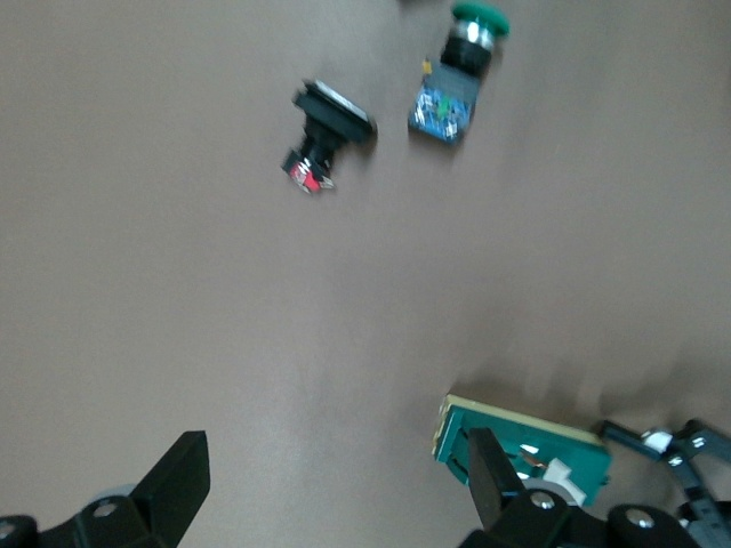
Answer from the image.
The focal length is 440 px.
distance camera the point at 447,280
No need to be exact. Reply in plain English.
The picture puts the point at 447,280 at a depth of 32 cm.

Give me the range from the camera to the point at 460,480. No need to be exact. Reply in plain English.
The camera sees the point at 460,480 at a depth of 31 cm.

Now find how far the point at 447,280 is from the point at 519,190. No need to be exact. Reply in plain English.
A string stretched from the point at 519,190 to the point at 447,280 would measure 8 cm.

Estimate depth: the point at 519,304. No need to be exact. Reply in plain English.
The picture puts the point at 519,304 at a depth of 32 cm.

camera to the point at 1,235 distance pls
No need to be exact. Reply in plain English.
The camera is separated from the point at 1,235 by 33 cm.

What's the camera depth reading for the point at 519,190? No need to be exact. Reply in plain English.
From where the picture was taken, the point at 519,190 is about 30 cm away.

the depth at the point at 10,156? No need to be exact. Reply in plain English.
The depth of the point at 10,156 is 32 cm.

